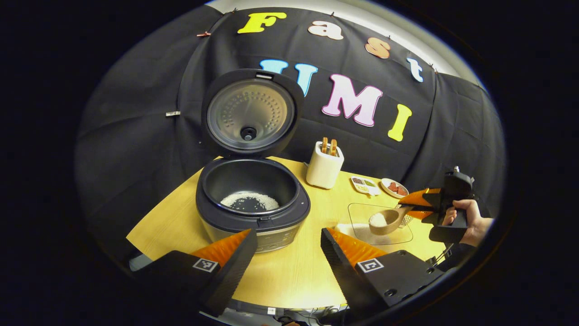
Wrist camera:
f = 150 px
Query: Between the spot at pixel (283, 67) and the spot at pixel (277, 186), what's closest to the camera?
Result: The spot at pixel (277, 186).
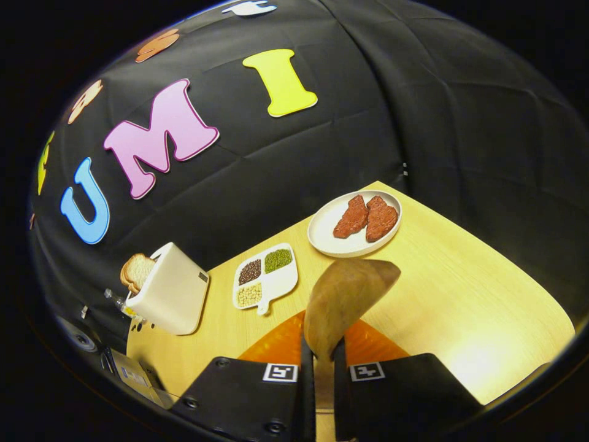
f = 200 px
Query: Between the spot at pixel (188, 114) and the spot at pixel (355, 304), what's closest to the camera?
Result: The spot at pixel (355, 304).
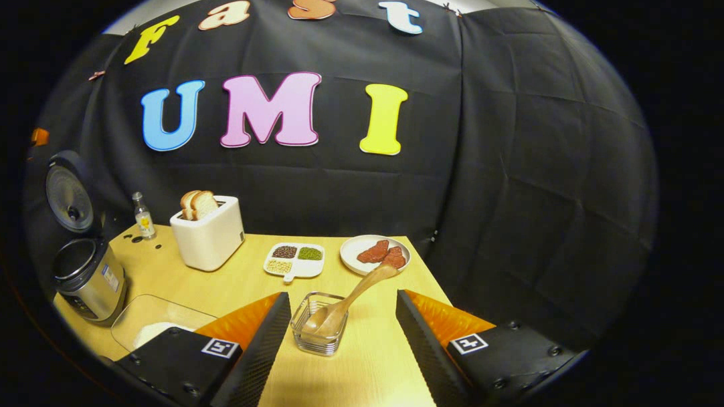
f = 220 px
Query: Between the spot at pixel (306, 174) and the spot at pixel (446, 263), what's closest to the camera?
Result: The spot at pixel (306, 174).
